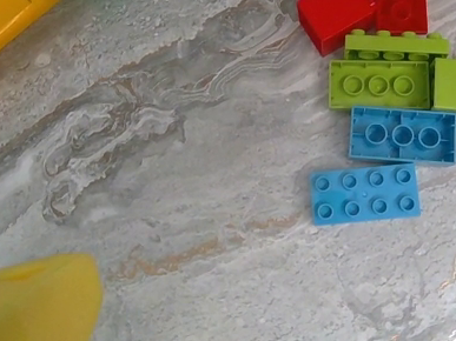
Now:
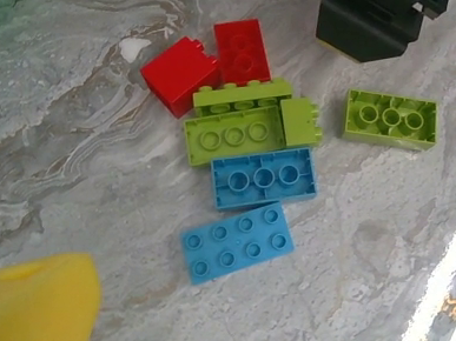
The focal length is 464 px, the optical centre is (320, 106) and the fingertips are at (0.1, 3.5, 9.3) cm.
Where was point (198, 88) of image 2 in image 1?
[351, 30]
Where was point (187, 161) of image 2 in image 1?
[327, 102]
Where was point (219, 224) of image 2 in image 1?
[350, 172]
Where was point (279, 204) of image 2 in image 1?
[413, 165]
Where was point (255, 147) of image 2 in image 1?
[397, 102]
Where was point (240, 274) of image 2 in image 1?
[359, 225]
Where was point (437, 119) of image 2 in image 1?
out of view
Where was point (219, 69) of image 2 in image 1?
[375, 14]
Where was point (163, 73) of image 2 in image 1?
[318, 8]
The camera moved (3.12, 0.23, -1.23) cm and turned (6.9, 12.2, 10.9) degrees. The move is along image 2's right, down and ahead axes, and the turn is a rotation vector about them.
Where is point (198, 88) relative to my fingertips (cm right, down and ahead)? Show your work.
Same point in image 1: (351, 30)
Lens distortion: small
With the camera's turn undone = (351, 30) rotated by (-6.9, -12.2, -10.9) degrees = (243, 91)
Shift in x = 243 - 198 = 45 px
Pixels from centre = 243 - 320 = -77 px
Depth = (focal length * move right - pixels from centre * move ahead) / shift = (464 * 3.12 - (-77) * (-1.23)) / 45 = (1447.68 - 94.71) / 45 = 1352.97 / 45 = 30.1 cm
Right of the camera = (x - centre x) * depth / focal length = (198 - 320) * 30.1 / 464 = -7.9 cm
Down from the camera = (y - centre y) * depth / focal length = (88 - 106) * 30.1 / 464 = -1.2 cm
From the fingertips = (right, down, depth) - fingertips = (-7.9, -1.2, 30.1) - (0.1, 3.5, 9.3) = (-8.0, -4.7, 20.8) cm
Between the fingers? no
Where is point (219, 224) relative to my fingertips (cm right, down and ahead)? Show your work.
Same point in image 1: (350, 172)
Lens distortion: small
With the camera's turn undone = (350, 172) rotated by (-6.9, -12.2, -10.9) degrees = (269, 233)
Shift in x = 269 - 219 = 50 px
Pixels from centre = 269 - 320 = -51 px
Depth = (focal length * move right - pixels from centre * move ahead) / shift = (464 * 3.12 - (-51) * (-1.23)) / 50 = (1447.68 - 62.73) / 50 = 1384.95 / 50 = 27.7 cm
Right of the camera = (x - centre x) * depth / focal length = (219 - 320) * 27.7 / 464 = -6.0 cm
Down from the camera = (y - centre y) * depth / focal length = (224 - 106) * 27.7 / 464 = 7.0 cm
From the fingertips = (right, down, depth) - fingertips = (-6.0, 7.0, 27.7) - (0.1, 3.5, 9.3) = (-6.1, 3.5, 18.4) cm
Between the fingers? no
